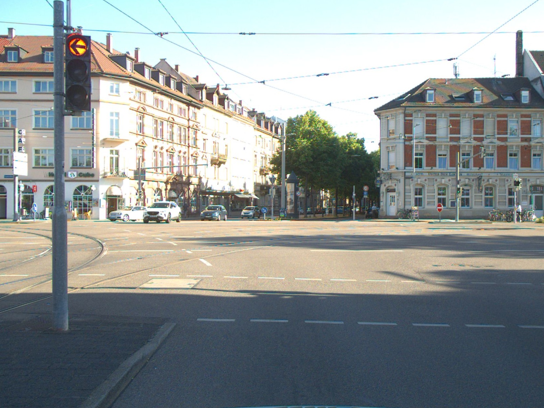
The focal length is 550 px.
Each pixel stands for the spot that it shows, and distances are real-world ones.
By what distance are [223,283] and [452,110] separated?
52.6 metres

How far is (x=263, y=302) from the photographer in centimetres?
826

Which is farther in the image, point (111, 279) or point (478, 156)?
point (478, 156)

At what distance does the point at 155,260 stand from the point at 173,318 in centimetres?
636

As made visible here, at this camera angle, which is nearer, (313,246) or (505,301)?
(505,301)

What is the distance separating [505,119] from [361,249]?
4671cm

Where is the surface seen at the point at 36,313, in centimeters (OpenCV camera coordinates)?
(-305, 135, 725)

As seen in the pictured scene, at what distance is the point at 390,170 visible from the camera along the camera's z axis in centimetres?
5828

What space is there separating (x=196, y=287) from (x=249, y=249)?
7403 millimetres

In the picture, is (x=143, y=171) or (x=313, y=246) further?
(x=143, y=171)

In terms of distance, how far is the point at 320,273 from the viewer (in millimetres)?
11461

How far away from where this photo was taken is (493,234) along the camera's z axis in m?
24.4

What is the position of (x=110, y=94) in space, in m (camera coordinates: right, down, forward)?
(-16.85, -10.81, 58.07)

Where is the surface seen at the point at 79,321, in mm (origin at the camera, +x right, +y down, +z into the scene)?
(-2280, 1328, 6643)

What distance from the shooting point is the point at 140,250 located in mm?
16302

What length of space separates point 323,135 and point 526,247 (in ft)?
169

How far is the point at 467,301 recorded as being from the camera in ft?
28.6

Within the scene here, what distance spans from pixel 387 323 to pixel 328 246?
10.9 metres

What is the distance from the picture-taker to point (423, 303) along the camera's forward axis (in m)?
8.49

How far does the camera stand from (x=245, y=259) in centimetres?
1393

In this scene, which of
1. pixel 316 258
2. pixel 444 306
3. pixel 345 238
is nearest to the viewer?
pixel 444 306

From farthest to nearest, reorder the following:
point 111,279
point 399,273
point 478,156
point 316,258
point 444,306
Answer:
1. point 478,156
2. point 316,258
3. point 399,273
4. point 111,279
5. point 444,306

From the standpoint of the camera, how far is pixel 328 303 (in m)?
8.24
